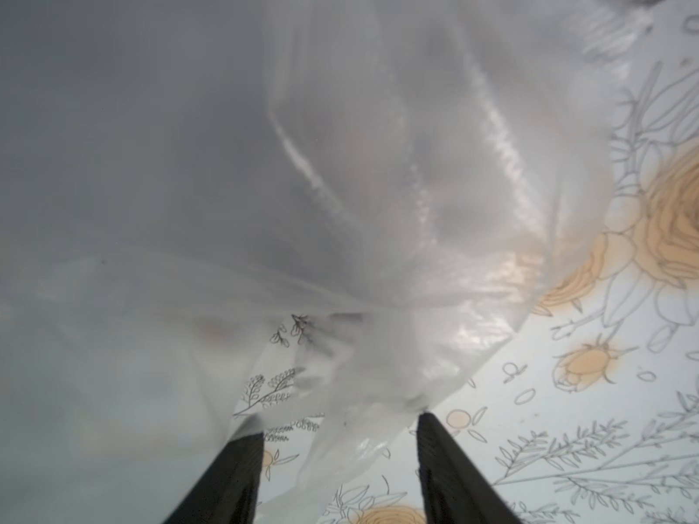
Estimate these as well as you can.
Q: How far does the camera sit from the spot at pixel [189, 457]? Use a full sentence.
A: The scene depth at the spot at pixel [189, 457] is 130 mm.
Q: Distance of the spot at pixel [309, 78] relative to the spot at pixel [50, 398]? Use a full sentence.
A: The estimated distance from the spot at pixel [309, 78] to the spot at pixel [50, 398] is 160 mm.
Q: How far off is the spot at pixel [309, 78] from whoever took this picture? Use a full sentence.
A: Seen from the camera, the spot at pixel [309, 78] lies at a depth of 80 mm.
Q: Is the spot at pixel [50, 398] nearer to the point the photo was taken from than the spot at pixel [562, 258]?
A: No.
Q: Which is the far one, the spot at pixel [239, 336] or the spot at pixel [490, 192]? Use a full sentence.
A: From the camera's viewpoint, the farther of the spot at pixel [239, 336] and the spot at pixel [490, 192] is the spot at pixel [239, 336].
